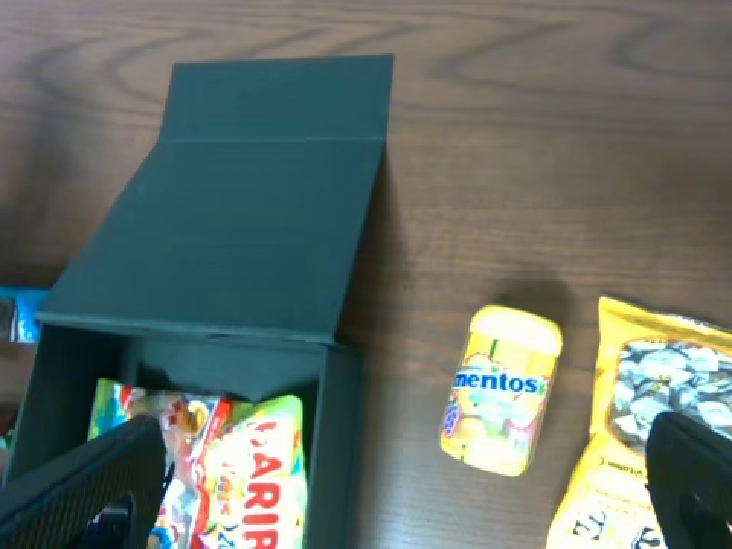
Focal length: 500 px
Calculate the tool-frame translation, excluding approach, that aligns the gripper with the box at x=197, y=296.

To center the box at x=197, y=296 on the tool axis, the gripper moves 12.7 cm to the left and 7.1 cm down.

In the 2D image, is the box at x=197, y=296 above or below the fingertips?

The box at x=197, y=296 appears above the fingertips in the 2D image.

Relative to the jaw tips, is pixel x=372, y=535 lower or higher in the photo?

In the photo, pixel x=372, y=535 appears lower than the jaw tips.

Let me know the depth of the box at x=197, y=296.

30.8 cm.

